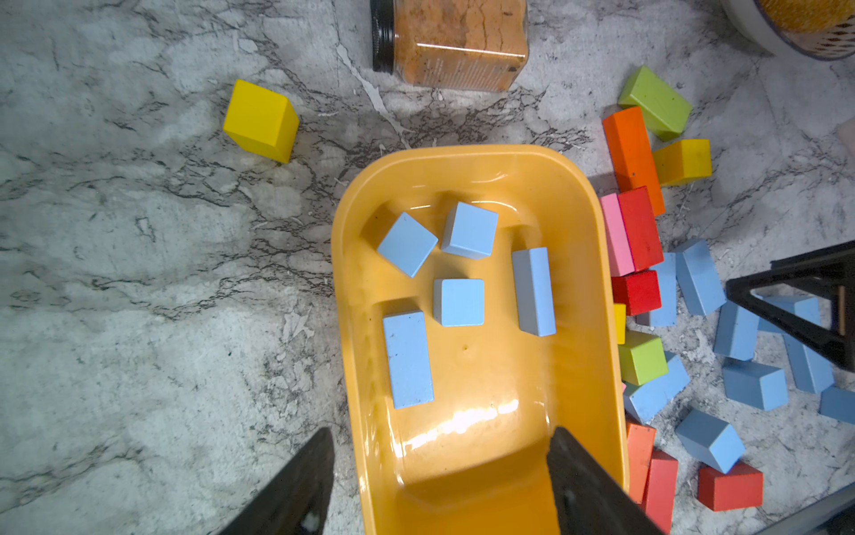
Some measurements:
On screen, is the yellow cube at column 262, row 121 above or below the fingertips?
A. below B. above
B. above
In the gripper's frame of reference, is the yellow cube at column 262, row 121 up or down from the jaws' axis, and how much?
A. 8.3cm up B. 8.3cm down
A. 8.3cm up
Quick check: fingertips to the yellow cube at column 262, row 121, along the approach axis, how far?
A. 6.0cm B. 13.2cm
B. 13.2cm
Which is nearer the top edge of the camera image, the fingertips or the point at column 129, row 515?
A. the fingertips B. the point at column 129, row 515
A. the fingertips
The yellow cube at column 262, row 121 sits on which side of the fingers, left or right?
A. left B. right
A. left
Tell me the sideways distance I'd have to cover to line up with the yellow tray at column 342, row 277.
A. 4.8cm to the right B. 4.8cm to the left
B. 4.8cm to the left
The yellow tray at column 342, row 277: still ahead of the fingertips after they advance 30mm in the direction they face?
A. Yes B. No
A. Yes
